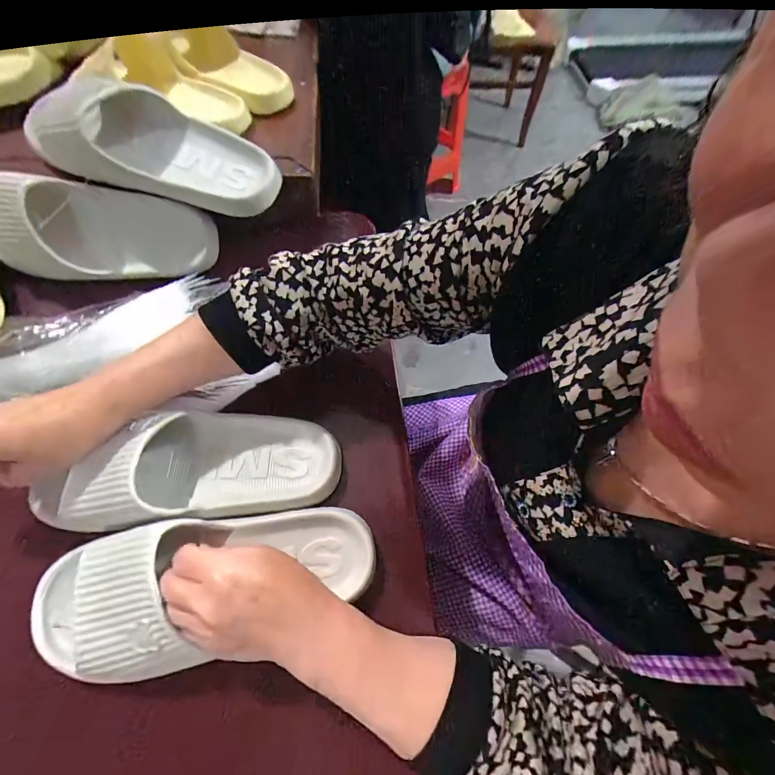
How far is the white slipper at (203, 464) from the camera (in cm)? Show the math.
Edge pixels: (30, 487), (341, 451)
Actual span parallel to the image plane ≈ 29.4 cm
Span in pixels = √((341 − 30)² + (487 − 451)²) = 313 px
Focal length ≈ 370 px
Depth = focal length × actual span / span in pixels = 370 × 29.4 / 313 = 34.8 cm
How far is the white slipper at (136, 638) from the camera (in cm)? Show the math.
Edge pixels: (32, 638), (374, 539)
Actual span parallel to the image plane ≈ 29.0 cm
Span in pixels = √((374 − 32)² + (638 − 539)²) = 356 px
Depth = focal length × actual span / span in pixels = 370 × 29.0 / 356 = 30.1 cm
